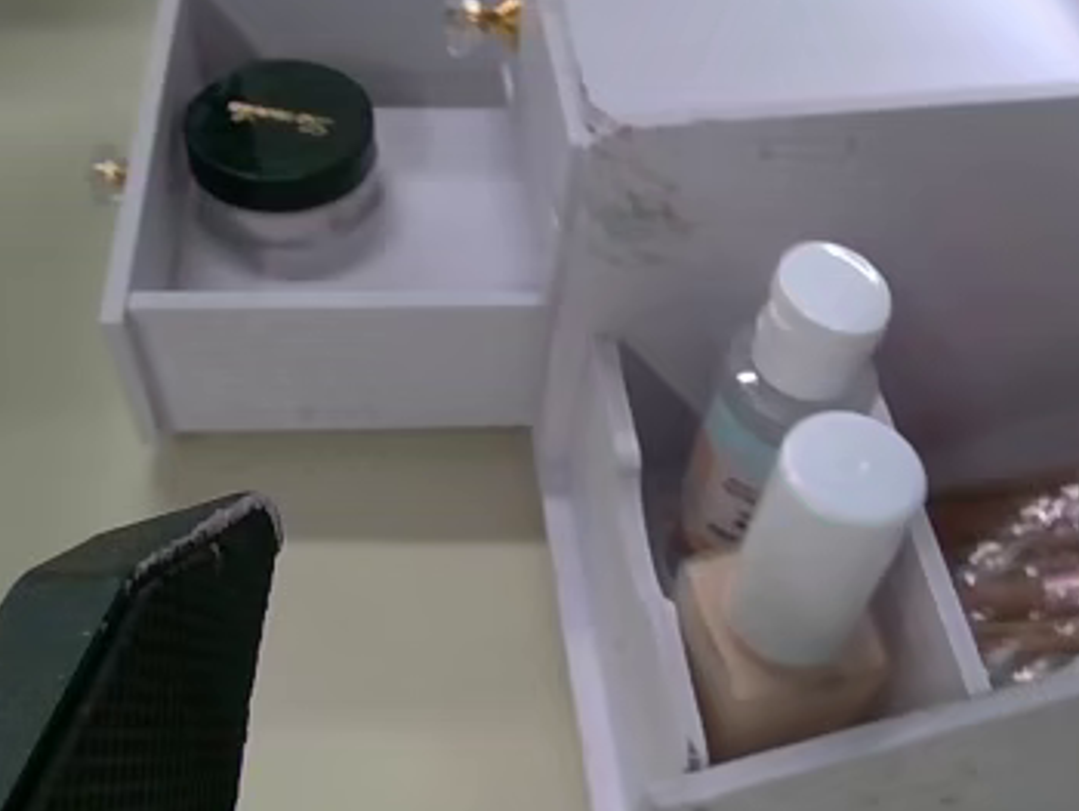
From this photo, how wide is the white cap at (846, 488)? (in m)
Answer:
Just about 0.022 m.
